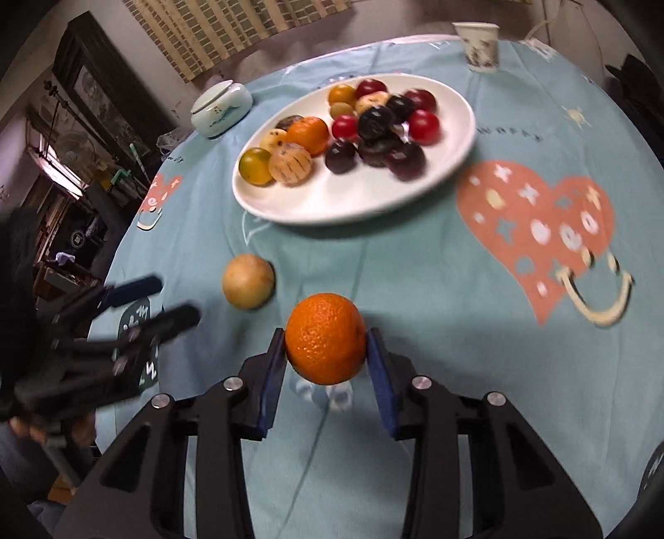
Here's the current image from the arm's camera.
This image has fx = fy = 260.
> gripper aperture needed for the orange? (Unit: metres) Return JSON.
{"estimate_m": 0.04}
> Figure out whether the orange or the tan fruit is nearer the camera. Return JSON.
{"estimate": "orange"}
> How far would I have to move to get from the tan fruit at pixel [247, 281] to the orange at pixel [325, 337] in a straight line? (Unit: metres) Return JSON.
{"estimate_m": 0.10}
